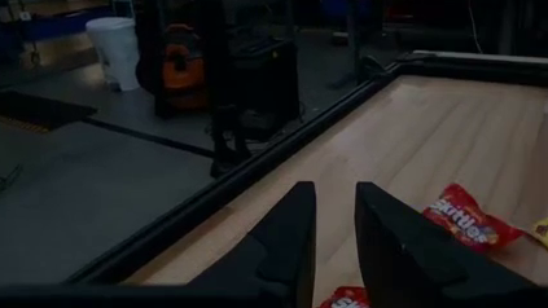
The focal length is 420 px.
Is the red wrapper @ column 476, row 228 less than 10 centimetres away from the gripper tips or not? Answer yes or no.
Answer:
No.
